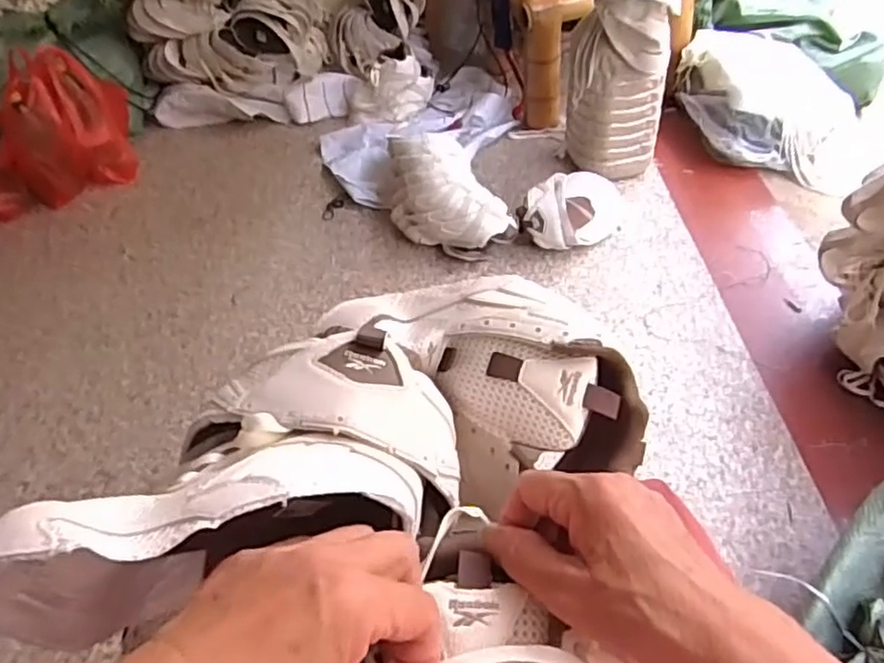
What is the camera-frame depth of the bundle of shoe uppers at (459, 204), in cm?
134.4
